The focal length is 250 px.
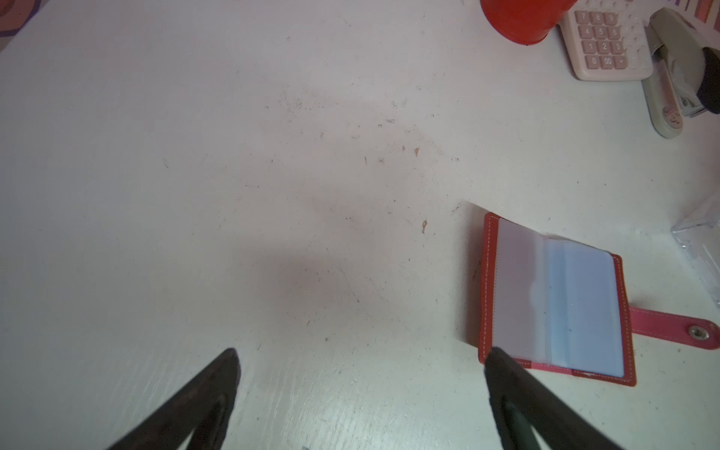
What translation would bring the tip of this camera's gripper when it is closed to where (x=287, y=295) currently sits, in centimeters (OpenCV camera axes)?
(-5.2, -0.2, 8.2)

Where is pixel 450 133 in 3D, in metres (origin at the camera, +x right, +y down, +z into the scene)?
(0.084, -0.078, 0.238)

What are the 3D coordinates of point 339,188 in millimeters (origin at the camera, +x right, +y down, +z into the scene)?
(-18, -25, 202)

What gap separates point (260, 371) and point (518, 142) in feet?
0.954

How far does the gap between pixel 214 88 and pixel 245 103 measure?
0.084 feet

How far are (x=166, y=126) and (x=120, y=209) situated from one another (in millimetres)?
62

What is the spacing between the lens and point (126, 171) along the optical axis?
17.3 centimetres

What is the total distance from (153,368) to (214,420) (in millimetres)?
108

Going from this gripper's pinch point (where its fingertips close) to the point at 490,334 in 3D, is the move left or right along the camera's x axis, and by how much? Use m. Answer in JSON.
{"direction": "right", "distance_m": 0.093}

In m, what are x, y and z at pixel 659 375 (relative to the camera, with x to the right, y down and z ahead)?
(0.267, 0.130, 0.226)

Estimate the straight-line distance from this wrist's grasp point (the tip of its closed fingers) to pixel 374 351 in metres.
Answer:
0.094

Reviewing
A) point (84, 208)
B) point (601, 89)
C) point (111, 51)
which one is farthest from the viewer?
point (601, 89)

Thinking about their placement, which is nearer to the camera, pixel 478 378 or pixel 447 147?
pixel 478 378

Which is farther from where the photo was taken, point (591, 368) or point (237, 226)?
point (591, 368)

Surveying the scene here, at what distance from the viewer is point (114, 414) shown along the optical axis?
144mm

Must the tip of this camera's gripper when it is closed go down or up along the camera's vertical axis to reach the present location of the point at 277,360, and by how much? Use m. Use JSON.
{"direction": "down", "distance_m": 0.035}

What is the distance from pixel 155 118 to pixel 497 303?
0.285m

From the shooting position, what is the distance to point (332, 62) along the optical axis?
229mm

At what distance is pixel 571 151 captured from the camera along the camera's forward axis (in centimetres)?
26.5

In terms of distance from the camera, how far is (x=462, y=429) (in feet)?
0.592

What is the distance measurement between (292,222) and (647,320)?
317 millimetres

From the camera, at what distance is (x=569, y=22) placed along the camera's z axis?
28.4 cm

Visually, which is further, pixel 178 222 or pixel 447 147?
pixel 447 147

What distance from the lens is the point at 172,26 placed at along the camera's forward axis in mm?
204

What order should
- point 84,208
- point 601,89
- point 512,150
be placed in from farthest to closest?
point 601,89 > point 512,150 > point 84,208

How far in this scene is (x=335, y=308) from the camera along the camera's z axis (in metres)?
0.181

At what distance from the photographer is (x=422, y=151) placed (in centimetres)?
22.6
